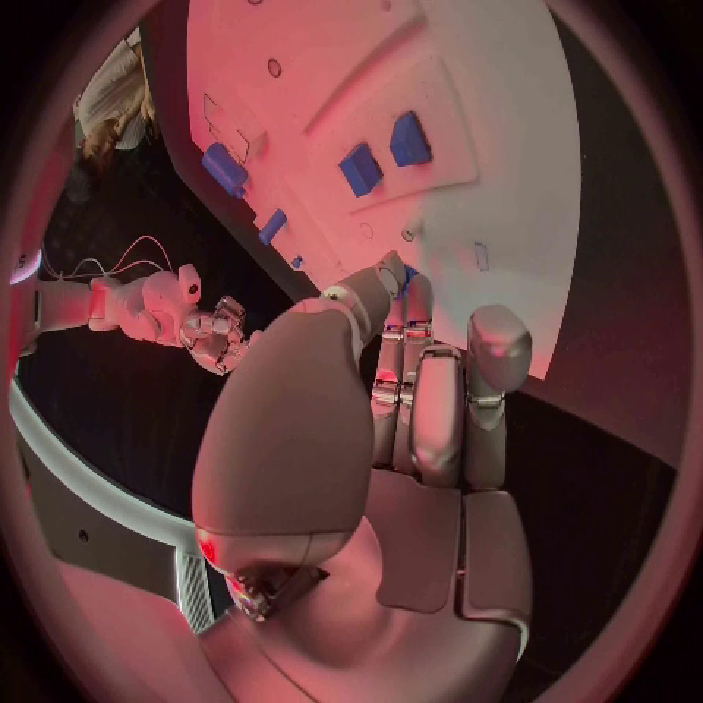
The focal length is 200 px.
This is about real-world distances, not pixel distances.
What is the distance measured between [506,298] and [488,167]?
81mm

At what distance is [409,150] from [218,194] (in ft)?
1.619

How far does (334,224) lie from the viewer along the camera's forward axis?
0.195 m

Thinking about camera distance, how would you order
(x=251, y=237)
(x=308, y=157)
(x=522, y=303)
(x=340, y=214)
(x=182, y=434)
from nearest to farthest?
(x=522, y=303)
(x=308, y=157)
(x=340, y=214)
(x=251, y=237)
(x=182, y=434)

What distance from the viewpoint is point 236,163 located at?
0.603 feet

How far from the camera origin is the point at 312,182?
0.526 feet

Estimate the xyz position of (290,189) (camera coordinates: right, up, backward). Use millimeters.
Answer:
(-71, 144, -186)

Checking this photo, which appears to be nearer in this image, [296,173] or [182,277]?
[296,173]

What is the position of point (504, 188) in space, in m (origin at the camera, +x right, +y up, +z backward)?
(0.078, 0.068, -0.072)

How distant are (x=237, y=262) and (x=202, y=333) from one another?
53.5 centimetres

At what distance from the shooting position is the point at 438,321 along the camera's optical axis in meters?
0.207

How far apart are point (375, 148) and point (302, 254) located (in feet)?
0.662

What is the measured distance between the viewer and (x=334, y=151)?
112mm

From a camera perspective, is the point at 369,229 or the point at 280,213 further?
the point at 280,213

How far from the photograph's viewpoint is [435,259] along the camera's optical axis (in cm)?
14.6

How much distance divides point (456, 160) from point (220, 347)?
0.369m

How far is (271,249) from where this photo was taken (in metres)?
0.439

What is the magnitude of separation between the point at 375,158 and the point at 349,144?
0.020 m

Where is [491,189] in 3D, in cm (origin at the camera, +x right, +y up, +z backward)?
(7.3, 6.9, -7.8)

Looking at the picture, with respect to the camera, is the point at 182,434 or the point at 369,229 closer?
the point at 369,229

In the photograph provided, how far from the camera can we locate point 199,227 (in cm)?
57.5

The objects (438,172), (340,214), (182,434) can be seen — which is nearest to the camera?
(438,172)

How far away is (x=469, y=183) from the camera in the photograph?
84 millimetres
